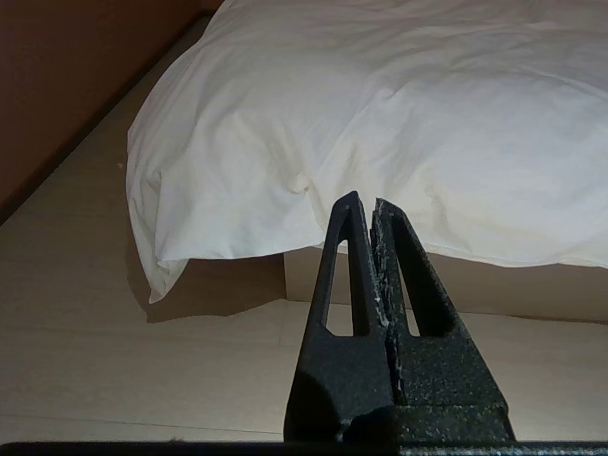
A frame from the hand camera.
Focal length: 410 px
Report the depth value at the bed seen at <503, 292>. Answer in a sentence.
That's 0.918 m.
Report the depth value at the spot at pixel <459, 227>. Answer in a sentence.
That's 0.646 m.
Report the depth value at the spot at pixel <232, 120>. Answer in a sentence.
That's 0.626 m.
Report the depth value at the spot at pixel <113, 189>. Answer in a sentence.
That's 1.347 m.
